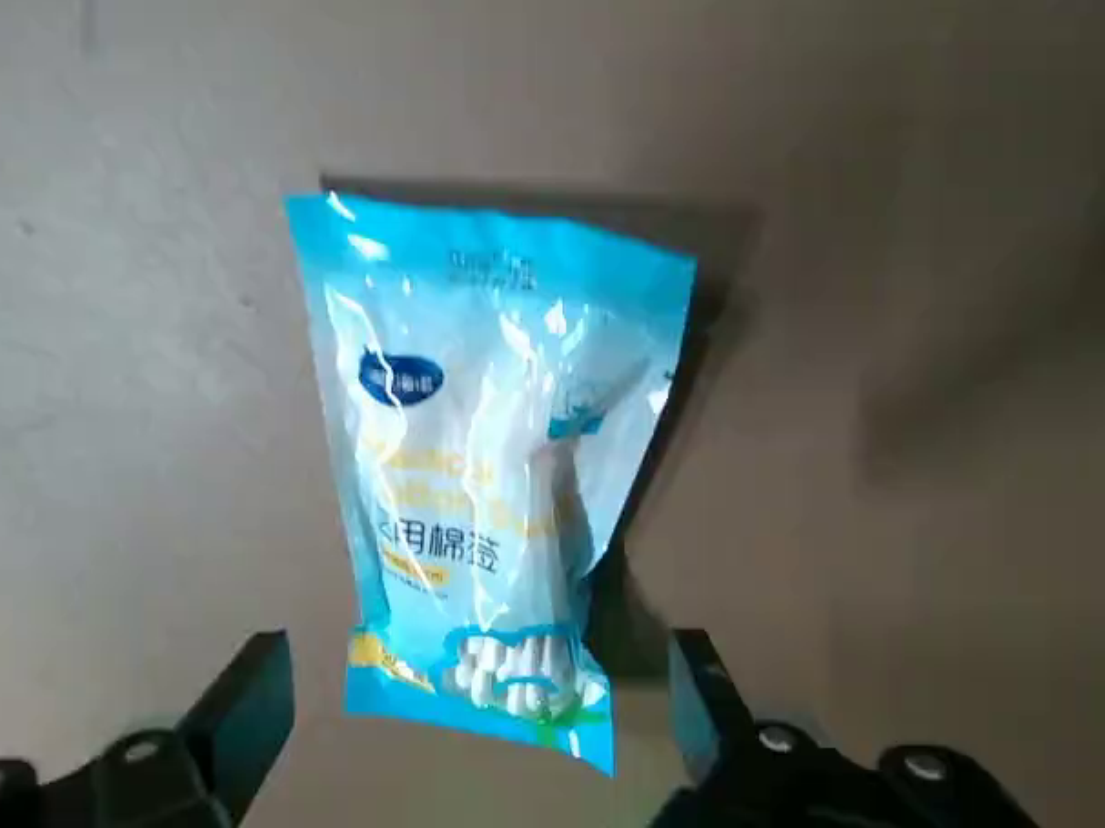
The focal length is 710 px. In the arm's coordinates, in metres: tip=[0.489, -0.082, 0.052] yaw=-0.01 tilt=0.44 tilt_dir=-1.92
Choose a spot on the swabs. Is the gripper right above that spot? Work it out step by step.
Swabs: at (488, 463)
Where the gripper would land: (513, 533)
Error right in the picture ≈ -0.006 m
Error up in the picture ≈ 0.020 m
Picture right, in the arm's axes = (cos(yaw), sin(yaw)) = (cos(-0.01), sin(-0.01)) = (1.000, -0.010)
Picture up, in the arm's axes = (-sin(yaw), cos(yaw)) = (0.010, 1.000)
Move = error right × picture right + error up × picture up = -0.006 × (1.000, -0.010) + 0.020 × (0.010, 1.000) = (-0.006, 0.020) m
Target = tip + move = (0.489, -0.082) + (-0.006, 0.020) = (0.483, -0.062) m
Length of the move = √((-0.006)² + 0.020²) = 0.021 m
Lined up (within 0.02 m)? 0.021 ≥ 0.02, so no
